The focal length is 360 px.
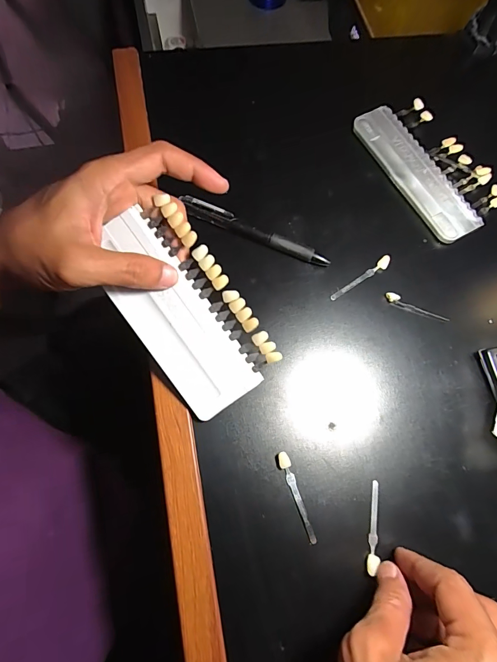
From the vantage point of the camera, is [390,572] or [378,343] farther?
[378,343]

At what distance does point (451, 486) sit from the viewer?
0.820 ft

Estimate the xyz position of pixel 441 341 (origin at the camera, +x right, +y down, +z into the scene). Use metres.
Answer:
(0.157, 0.009, 0.284)

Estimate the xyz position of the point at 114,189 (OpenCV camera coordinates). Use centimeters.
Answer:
(-8.2, -8.7, 22.3)

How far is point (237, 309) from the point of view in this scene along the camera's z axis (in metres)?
0.249

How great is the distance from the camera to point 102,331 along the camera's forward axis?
523 mm

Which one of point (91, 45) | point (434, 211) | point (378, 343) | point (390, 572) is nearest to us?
point (390, 572)

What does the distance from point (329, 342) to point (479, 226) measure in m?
0.176

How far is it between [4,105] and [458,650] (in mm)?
1968

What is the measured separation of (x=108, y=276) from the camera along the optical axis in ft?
0.715

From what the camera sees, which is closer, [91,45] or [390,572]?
[390,572]

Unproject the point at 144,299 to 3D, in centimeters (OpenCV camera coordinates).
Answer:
(-7.2, -2.1, 25.2)

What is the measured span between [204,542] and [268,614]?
61 millimetres

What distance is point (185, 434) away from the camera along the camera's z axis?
25.1 centimetres

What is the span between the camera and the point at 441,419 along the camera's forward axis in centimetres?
26.3

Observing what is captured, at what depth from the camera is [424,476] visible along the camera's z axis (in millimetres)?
251

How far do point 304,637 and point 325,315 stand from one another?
21.7 centimetres

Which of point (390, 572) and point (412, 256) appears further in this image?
point (412, 256)

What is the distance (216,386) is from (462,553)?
203 mm

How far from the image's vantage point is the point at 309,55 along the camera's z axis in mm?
388

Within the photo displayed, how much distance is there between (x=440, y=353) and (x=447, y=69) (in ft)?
1.145

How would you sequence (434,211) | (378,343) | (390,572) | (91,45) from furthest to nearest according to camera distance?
(91,45)
(434,211)
(378,343)
(390,572)

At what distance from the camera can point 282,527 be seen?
0.780ft
